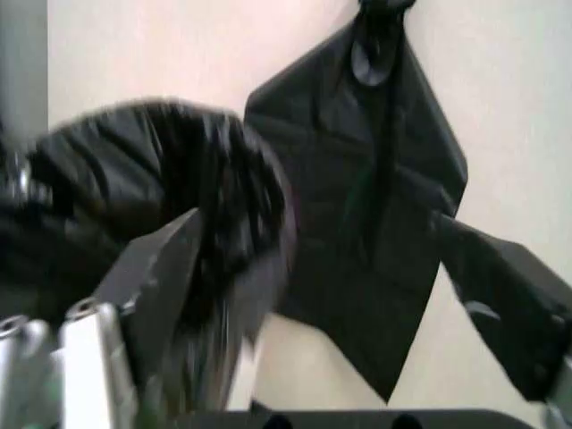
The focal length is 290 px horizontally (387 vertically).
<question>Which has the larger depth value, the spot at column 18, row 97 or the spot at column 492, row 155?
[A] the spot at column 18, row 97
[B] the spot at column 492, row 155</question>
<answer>[A] the spot at column 18, row 97</answer>
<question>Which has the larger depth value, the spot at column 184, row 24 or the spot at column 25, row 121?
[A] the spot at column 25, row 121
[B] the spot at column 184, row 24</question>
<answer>[A] the spot at column 25, row 121</answer>
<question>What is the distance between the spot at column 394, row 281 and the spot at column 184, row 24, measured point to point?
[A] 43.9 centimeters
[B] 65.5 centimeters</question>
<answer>[A] 43.9 centimeters</answer>
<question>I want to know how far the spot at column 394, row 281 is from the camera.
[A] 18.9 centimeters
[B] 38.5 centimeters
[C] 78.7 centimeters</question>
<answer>[B] 38.5 centimeters</answer>
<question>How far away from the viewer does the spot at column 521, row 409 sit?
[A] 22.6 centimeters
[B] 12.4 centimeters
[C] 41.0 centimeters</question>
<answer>[C] 41.0 centimeters</answer>
